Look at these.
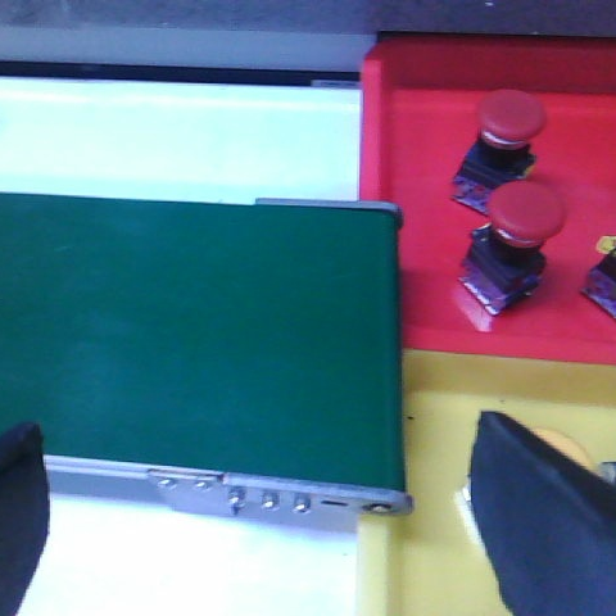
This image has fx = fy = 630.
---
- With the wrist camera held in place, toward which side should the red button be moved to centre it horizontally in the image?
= left
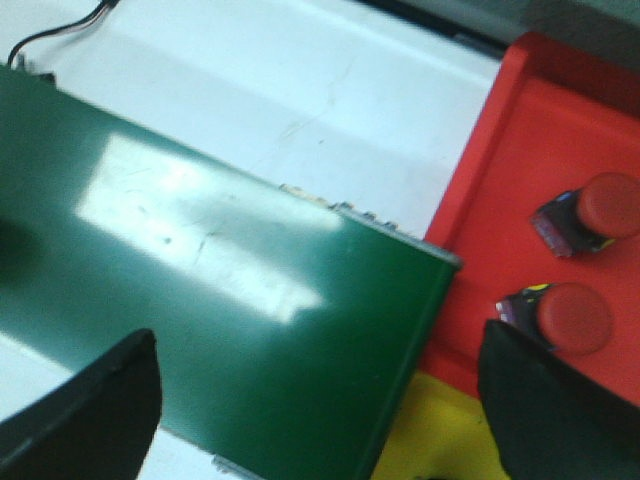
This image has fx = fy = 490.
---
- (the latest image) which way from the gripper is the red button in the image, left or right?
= right
